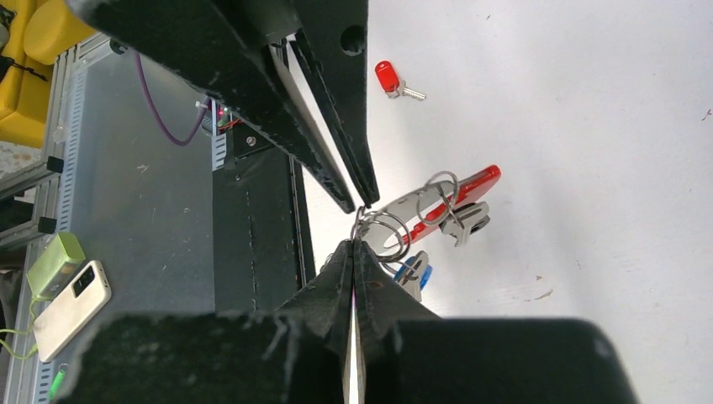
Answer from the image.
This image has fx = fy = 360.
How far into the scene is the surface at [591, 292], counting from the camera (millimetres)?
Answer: I'd estimate 323 millimetres.
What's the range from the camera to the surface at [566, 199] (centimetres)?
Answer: About 34.9 centimetres from the camera.
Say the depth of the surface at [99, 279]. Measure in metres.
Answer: About 0.571 metres.
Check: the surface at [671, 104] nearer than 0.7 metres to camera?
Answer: Yes
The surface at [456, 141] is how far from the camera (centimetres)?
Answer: The camera is 40.6 centimetres from the surface at [456, 141].
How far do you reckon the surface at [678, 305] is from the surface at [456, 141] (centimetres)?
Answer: Roughly 24.4 centimetres in a straight line.
